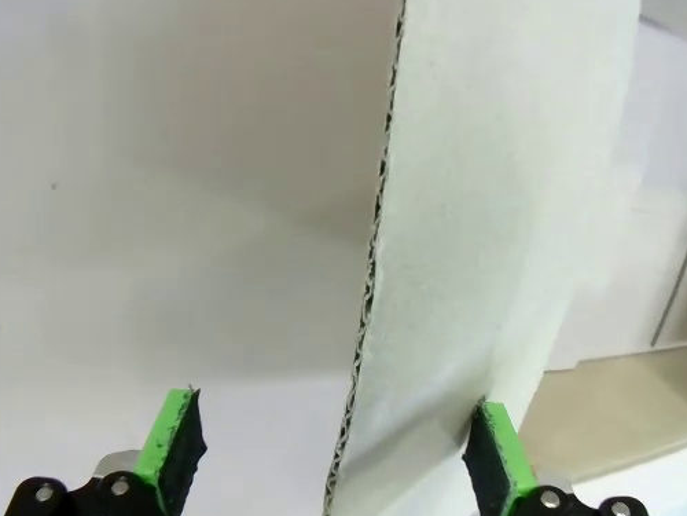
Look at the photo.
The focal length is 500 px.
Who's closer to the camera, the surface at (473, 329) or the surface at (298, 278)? the surface at (473, 329)
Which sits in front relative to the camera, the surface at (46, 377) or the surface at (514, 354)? the surface at (514, 354)
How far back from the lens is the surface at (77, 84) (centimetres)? 19.8 centimetres
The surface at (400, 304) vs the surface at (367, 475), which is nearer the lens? the surface at (400, 304)
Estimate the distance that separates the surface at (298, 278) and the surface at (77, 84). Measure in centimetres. 15.1 centimetres
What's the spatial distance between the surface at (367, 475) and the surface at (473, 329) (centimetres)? 5.1 centimetres
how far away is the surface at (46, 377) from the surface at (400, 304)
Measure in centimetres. 25.0 centimetres
